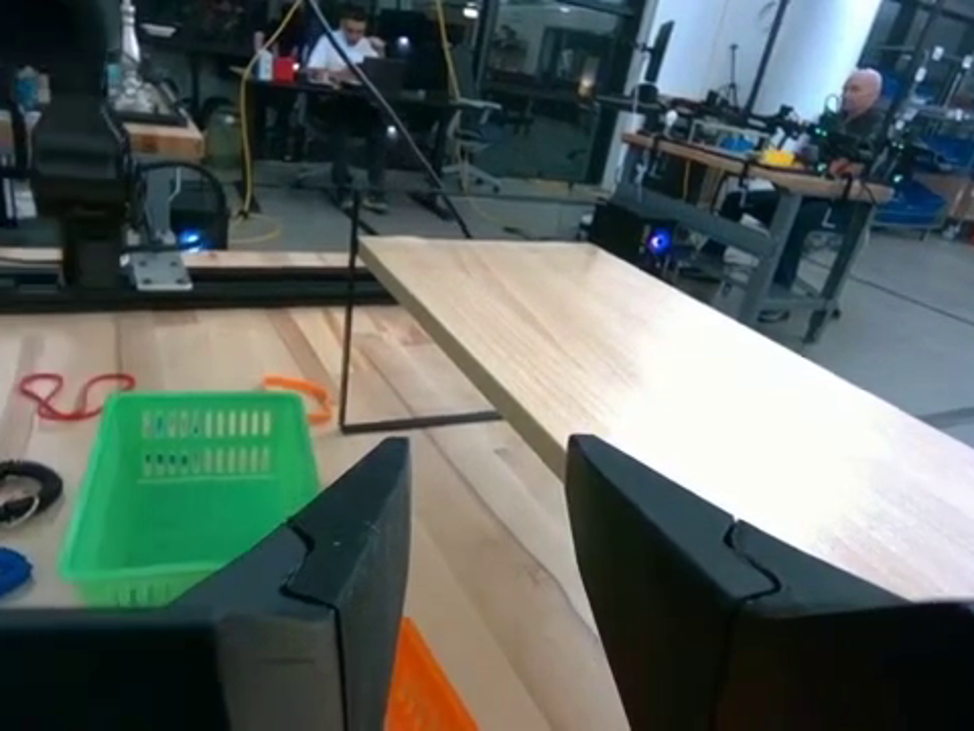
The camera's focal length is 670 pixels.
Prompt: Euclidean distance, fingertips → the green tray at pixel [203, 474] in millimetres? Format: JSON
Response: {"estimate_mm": 350}

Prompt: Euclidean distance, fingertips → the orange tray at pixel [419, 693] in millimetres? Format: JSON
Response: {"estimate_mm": 181}

